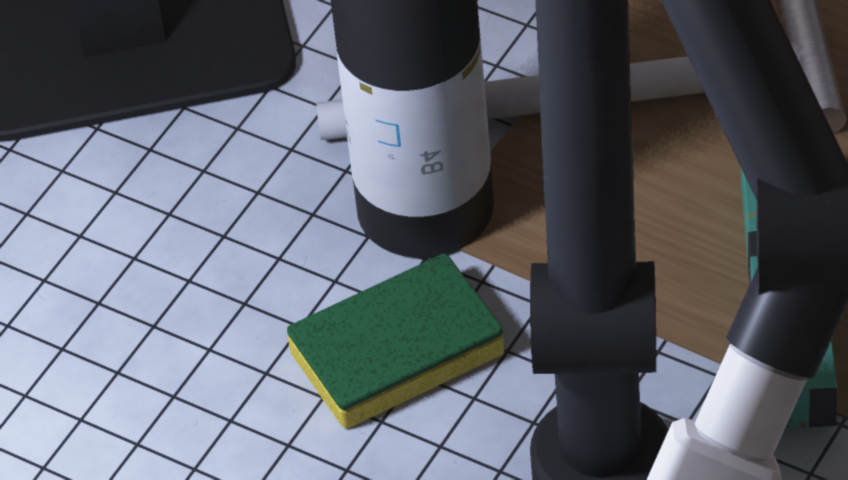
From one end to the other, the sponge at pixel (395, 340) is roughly 0.4 feet.
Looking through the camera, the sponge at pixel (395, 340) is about 7.5 feet away.
